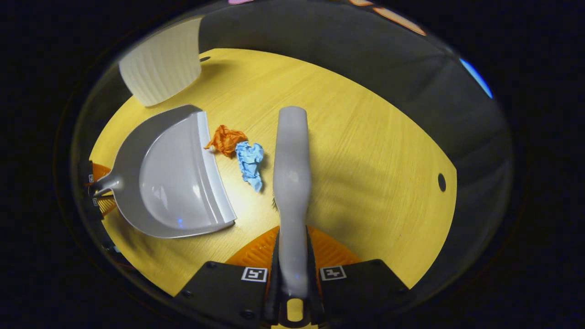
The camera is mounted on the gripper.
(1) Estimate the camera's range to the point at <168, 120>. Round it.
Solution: 18 centimeters
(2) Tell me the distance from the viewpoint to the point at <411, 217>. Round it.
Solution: 18 centimeters
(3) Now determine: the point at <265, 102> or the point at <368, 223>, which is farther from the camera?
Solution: the point at <265, 102>
